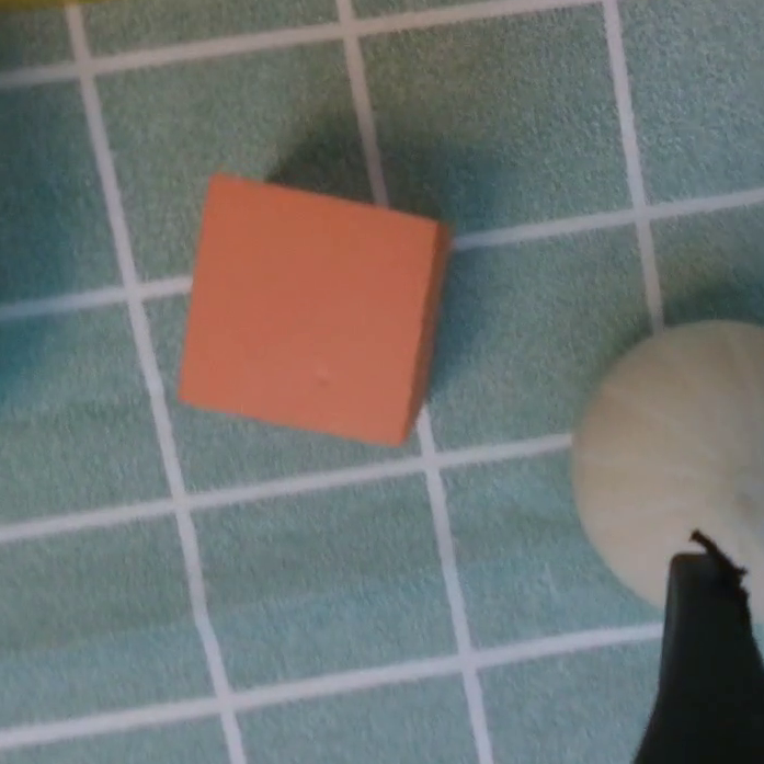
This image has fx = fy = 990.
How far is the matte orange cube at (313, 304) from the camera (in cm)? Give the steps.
True size ~ 3.6 cm
Endpoints: (290, 425), (334, 198)
Size in the image = sqrt((334 - 290)**2 + (425 - 198)**2) = 231 px
Distance = focal length * true size / size in the image = 990 * 3.6 / 231 = 15.4 cm
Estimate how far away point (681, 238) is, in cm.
19.1
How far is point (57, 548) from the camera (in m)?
0.190
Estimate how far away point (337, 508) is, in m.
0.192
